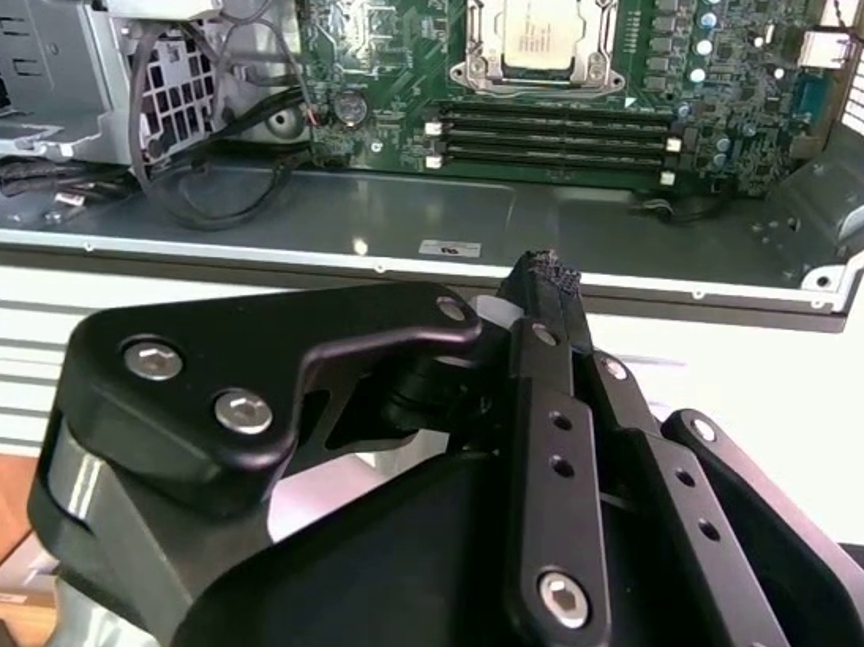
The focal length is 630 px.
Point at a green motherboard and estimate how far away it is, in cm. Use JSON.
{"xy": [661, 73], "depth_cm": 36.0}
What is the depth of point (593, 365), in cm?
12.4
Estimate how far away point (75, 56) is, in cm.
30.7
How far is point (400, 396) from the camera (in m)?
0.111
